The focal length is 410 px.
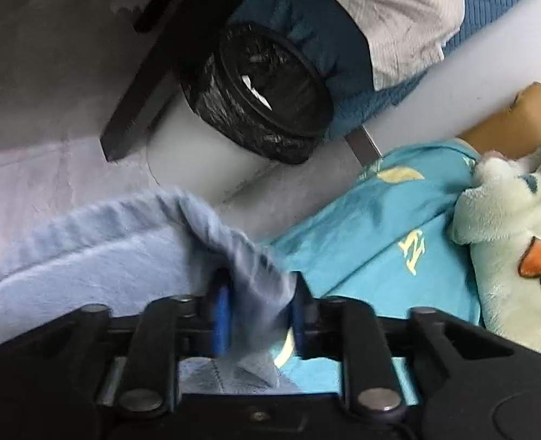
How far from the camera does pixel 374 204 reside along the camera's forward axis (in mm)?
400

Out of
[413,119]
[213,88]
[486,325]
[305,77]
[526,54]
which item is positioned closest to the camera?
[486,325]

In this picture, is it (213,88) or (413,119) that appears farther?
(413,119)

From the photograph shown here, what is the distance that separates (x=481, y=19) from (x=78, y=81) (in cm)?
80.8

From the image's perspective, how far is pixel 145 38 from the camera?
78.2 centimetres

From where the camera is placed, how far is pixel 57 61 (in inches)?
24.52

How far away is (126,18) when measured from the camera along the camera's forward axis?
30.24 inches

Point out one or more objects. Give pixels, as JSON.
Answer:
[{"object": "lined bin", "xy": [261, 91]}, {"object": "jeans", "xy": [121, 249]}]

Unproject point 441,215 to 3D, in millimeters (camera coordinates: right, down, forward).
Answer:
(186, -2, 413)

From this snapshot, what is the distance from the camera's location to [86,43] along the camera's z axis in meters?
0.68

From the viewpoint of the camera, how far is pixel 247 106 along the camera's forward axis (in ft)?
1.62

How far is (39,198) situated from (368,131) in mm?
822

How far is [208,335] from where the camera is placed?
3.79 inches

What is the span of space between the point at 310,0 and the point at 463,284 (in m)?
0.44

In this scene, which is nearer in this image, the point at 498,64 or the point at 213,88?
the point at 213,88

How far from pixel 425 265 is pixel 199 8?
358mm

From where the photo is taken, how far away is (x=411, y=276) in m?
0.34

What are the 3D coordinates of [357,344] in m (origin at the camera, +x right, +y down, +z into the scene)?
(0.018, 0.027, 0.081)
